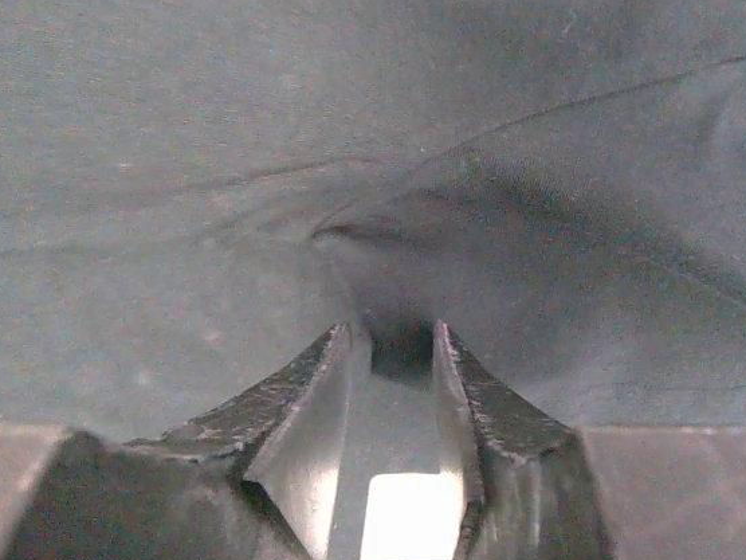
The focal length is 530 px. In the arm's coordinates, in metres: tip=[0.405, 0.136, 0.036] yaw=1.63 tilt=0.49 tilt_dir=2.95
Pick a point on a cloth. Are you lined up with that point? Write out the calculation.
Cloth: pixel (171, 155)
Going straight down, the gripper lands at: (385, 310)
Error right in the image ≈ -0.056 m
Error up in the image ≈ 0.050 m
Image right, in the arm's axes = (cos(yaw), sin(yaw)) = (cos(1.63), sin(1.63)) = (-0.059, 0.998)
Image up, in the arm's axes = (-sin(yaw), cos(yaw)) = (-0.998, -0.059)
Move = error right · image right + error up · image up = -0.056 · (-0.059, 0.998) + 0.050 · (-0.998, -0.059) = (-0.047, -0.059) m
New position = tip + move = (0.405, 0.136) + (-0.047, -0.059) = (0.358, 0.077) m
Distance to move = √((-0.047)² + (-0.059)²) = 0.075 m
Lined up (within 0.02 m)? 0.075 ≥ 0.02, so no
